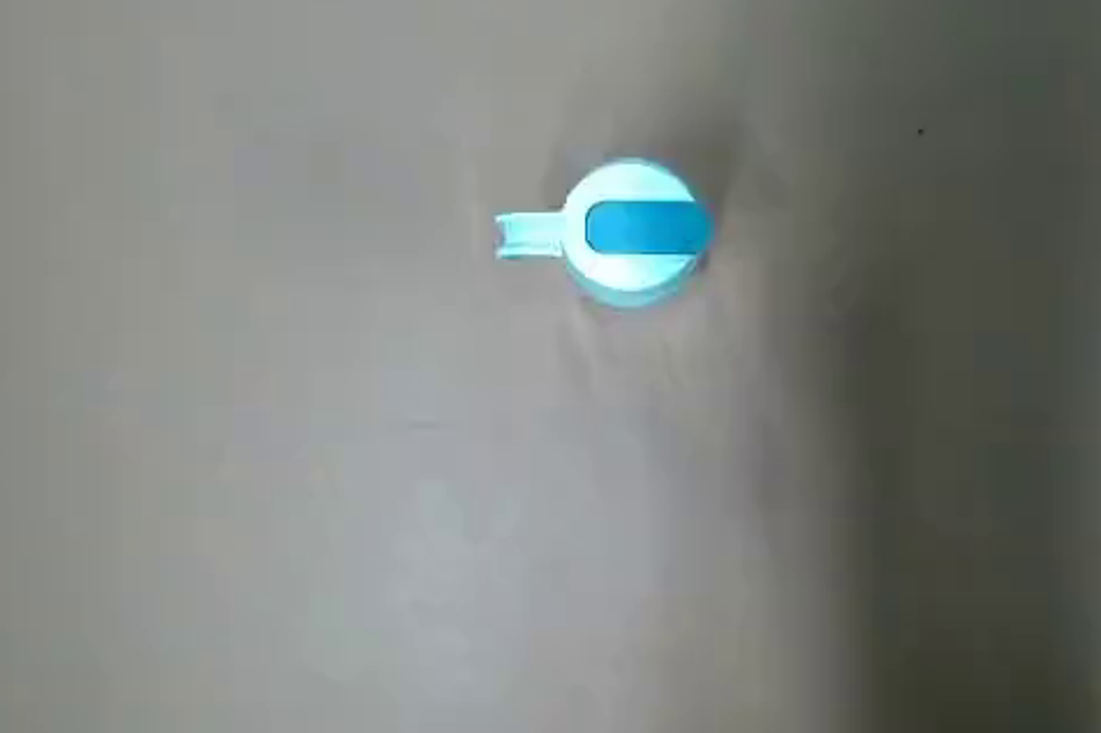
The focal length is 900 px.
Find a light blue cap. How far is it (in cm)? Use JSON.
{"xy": [632, 232], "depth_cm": 38.3}
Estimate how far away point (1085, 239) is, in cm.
56.2
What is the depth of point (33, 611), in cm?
63.3
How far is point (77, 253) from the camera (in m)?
0.581
